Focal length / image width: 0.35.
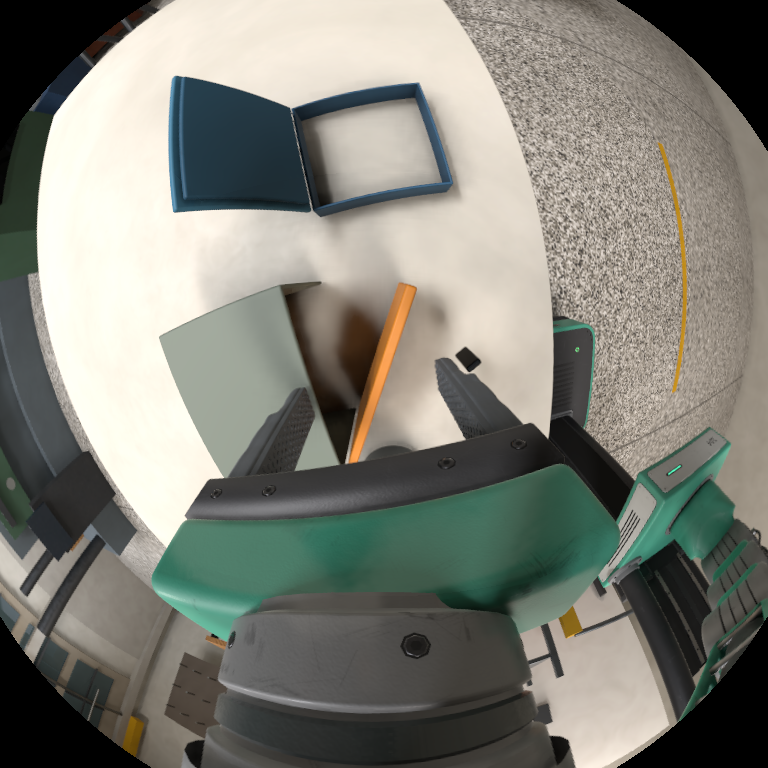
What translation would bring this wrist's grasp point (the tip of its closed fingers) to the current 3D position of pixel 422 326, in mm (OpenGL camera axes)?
(51, 67, -107)

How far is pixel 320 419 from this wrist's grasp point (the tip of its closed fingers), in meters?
0.049

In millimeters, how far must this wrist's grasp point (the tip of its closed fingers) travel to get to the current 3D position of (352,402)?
148

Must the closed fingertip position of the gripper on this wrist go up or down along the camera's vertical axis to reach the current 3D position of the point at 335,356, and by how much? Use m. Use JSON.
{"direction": "up", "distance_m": 0.035}

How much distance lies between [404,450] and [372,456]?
0.042 metres

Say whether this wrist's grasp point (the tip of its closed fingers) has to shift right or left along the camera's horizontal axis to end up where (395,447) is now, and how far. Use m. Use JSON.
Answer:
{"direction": "right", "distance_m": 0.023}

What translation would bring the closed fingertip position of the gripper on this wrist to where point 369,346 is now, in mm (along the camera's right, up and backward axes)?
(-8, 46, -117)

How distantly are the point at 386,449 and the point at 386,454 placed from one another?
0.035ft

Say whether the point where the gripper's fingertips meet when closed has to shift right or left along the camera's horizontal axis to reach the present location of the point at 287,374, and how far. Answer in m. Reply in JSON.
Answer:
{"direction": "left", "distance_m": 0.062}

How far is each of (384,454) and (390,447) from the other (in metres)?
0.015

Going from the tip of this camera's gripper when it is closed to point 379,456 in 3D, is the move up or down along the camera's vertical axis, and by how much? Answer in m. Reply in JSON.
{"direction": "down", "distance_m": 0.087}

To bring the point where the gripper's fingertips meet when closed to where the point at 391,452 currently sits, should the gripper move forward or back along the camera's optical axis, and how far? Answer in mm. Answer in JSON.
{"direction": "forward", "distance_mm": 147}

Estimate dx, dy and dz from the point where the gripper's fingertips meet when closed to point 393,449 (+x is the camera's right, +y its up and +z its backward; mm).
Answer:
(20, -80, -153)

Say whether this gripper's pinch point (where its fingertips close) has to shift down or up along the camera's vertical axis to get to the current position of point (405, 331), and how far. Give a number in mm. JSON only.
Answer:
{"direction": "up", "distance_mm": 62}

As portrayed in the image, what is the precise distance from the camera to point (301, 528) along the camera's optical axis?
5.4 centimetres

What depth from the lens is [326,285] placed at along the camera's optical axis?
0.276 meters

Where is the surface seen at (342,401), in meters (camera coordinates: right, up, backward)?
(-0.051, -0.021, -0.328)

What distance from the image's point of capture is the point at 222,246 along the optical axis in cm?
25.3

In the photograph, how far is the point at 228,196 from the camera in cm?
13.4

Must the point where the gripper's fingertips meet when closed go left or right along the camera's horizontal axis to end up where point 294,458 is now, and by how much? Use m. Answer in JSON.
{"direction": "left", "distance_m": 0.041}
